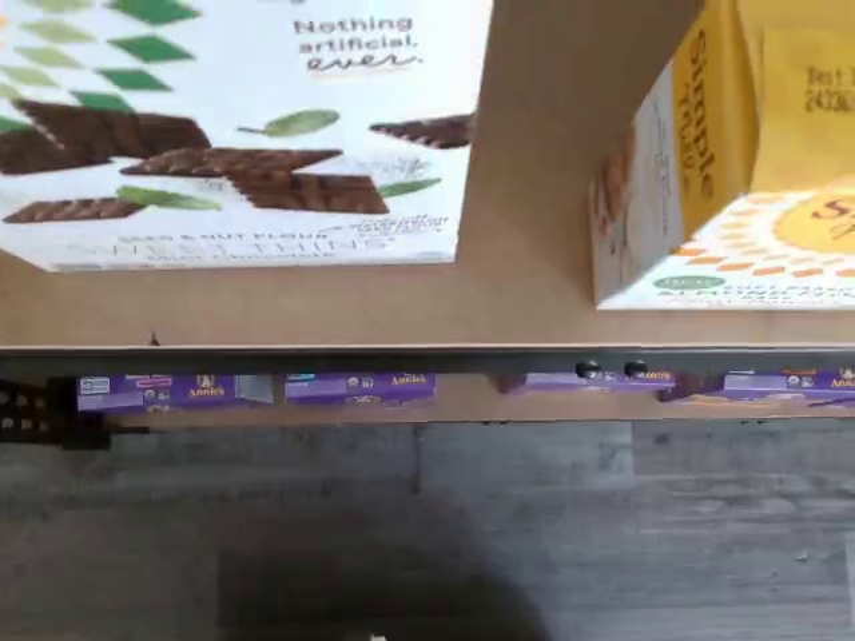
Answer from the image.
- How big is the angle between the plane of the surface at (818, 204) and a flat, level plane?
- 87 degrees
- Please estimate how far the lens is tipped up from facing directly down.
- 10 degrees
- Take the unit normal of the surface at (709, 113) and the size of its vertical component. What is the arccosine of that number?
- 89 degrees
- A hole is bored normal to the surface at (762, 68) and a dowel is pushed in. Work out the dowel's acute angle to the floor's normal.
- 7 degrees
